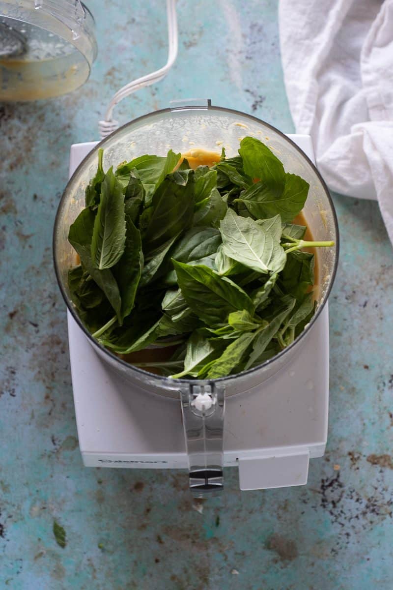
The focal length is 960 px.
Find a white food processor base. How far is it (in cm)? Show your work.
Position in the image: (250, 415)
Edges: (73, 397), (327, 421)
Size in the image = √((327 − 73)² + (421 − 397)²) = 255 px
Actual size ≈ 19.6 cm
Depth = focal length × actual size ÷ size in the image = 960 × 19.6 ÷ 255 = 73.8 cm
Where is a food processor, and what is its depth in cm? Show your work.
Position in the image: (251, 395)
Edges: (183, 103), (215, 489)
Size in the image = √((215 − 183)² + (489 − 103)²) = 387 px
Actual size ≈ 29.7 cm
Depth = focal length × actual size ÷ size in the image = 960 × 29.7 ÷ 387 = 73.7 cm
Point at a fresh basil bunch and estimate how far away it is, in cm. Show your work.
Position in the image: (194, 260)
Edges: (79, 255), (312, 262)
Size in the image = √((312 − 79)² + (262 − 255)²) = 233 px
Actual size ≈ 16.0 cm
Depth = focal length × actual size ÷ size in the image = 960 × 16.0 ÷ 233 = 65.9 cm
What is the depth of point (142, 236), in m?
0.66
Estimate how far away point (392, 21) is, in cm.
85.3
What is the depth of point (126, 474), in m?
0.83
